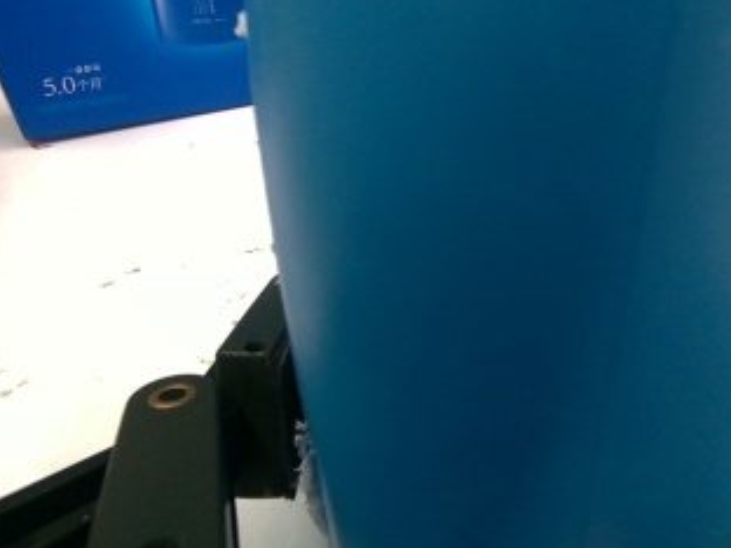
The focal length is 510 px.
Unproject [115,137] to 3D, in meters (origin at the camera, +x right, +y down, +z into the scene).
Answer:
(-0.159, -0.088, 0.341)

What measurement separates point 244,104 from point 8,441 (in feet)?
0.993

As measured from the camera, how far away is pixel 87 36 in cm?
31.8

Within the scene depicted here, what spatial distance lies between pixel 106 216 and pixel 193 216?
0.040 metres

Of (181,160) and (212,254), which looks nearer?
(212,254)

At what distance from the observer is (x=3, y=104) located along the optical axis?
0.430 meters

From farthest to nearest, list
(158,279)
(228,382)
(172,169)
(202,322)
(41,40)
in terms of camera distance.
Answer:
(41,40), (172,169), (158,279), (202,322), (228,382)

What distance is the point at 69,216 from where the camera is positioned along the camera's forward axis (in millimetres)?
245

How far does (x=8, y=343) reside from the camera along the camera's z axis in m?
0.170

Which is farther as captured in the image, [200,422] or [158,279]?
[158,279]

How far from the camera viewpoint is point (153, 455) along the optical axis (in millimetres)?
67

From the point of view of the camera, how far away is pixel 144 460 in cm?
6.6

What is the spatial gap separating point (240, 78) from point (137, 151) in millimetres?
101

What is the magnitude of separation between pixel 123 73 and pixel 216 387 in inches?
12.60

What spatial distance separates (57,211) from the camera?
250 mm

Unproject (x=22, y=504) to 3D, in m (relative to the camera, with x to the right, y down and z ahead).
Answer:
(-0.044, 0.030, 0.070)

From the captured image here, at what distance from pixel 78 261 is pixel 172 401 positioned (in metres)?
0.156

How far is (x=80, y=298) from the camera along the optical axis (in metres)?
0.188

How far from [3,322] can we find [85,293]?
0.025m

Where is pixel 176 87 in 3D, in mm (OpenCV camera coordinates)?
(-127, -126, 356)

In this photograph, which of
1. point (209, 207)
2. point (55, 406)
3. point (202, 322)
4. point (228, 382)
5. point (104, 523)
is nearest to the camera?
point (104, 523)

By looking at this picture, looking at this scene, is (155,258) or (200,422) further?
(155,258)

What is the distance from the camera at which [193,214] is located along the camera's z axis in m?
0.239
